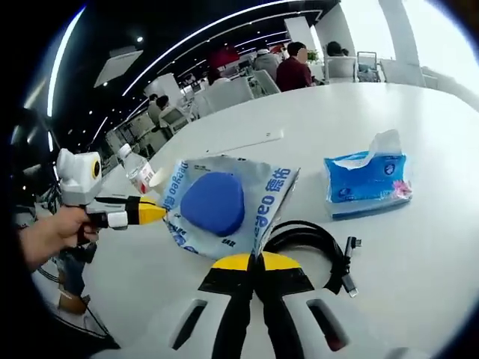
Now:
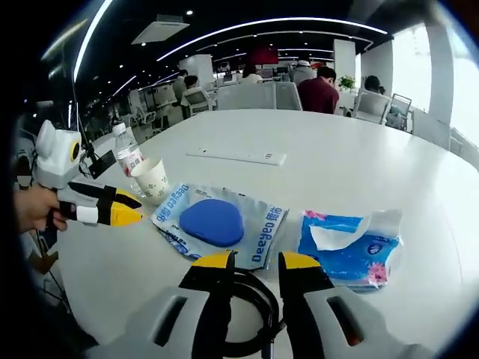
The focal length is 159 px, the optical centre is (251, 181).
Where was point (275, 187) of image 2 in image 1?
[285, 155]
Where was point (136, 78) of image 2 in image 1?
[108, 118]
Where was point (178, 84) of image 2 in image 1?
[152, 108]
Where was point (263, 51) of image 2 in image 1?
[221, 53]
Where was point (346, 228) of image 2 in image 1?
[358, 157]
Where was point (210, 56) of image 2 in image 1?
[172, 74]
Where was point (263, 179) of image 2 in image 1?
[272, 153]
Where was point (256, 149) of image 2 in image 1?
[254, 134]
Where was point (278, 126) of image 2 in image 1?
[264, 111]
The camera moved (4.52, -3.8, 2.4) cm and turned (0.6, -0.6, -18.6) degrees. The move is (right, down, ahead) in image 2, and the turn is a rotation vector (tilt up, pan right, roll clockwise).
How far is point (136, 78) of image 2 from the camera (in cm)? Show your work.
Match in image 1: (108, 118)
Lens distortion: too large to triangulate
Depth: about 374.6 cm
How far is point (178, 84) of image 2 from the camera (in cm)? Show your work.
Match in image 1: (152, 108)
Lens distortion: too large to triangulate
Depth: about 283.6 cm
